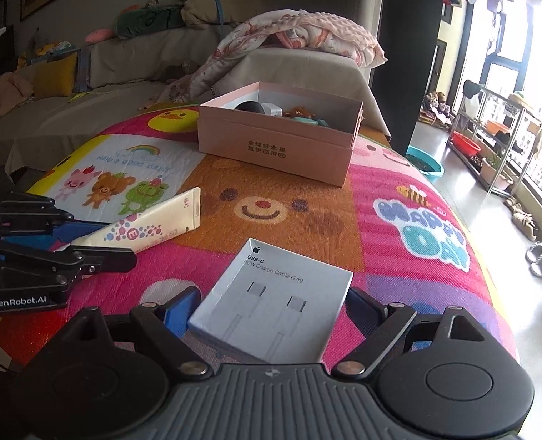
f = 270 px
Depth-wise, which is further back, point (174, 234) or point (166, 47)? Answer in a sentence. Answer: Point (166, 47) lies farther out.
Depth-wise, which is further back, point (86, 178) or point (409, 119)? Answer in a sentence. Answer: Point (409, 119) lies farther out.
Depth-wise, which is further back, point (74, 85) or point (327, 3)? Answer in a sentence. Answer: Point (74, 85) lies farther out.
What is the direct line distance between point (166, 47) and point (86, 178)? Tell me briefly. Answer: About 1107 mm.
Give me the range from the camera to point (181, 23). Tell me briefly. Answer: 945 mm.
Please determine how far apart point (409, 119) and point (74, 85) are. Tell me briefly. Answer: Around 1827 mm, point to point.
